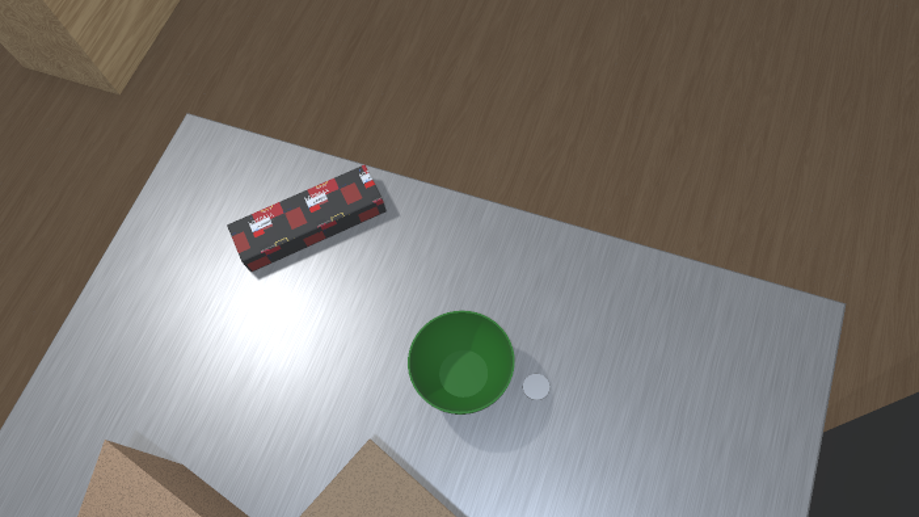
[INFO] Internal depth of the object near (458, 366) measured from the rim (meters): 0.036 m
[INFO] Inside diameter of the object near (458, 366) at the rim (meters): 0.077 m
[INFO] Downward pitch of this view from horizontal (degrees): 65°
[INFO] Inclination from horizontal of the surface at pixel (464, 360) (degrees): 0°
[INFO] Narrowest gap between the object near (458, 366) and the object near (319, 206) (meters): 0.125 m
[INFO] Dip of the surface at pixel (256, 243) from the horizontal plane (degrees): 0°
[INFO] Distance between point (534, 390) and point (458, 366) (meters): 0.063 m
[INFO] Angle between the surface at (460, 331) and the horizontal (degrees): 57°
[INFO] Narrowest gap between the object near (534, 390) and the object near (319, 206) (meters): 0.193 m
